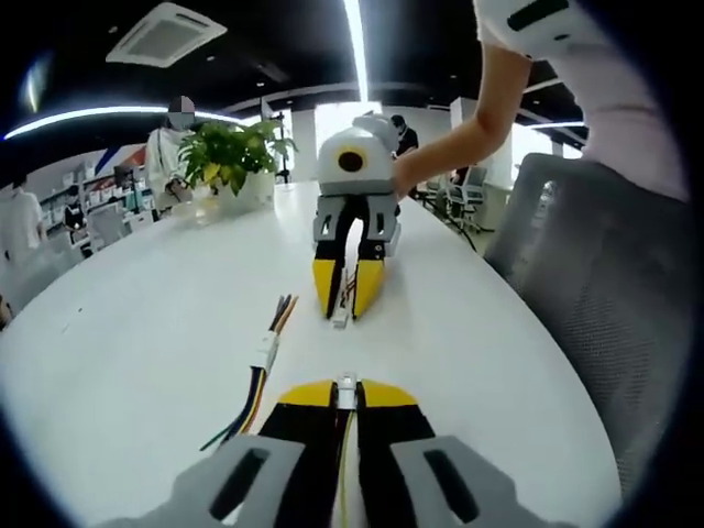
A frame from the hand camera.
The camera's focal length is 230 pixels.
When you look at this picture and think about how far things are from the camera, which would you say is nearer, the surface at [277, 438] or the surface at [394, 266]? the surface at [277, 438]
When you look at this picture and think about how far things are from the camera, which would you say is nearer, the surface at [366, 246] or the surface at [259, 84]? the surface at [366, 246]
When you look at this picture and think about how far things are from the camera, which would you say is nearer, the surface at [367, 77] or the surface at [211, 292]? the surface at [211, 292]
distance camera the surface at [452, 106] 3.612 metres
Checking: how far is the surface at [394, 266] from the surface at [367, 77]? 4.562 metres
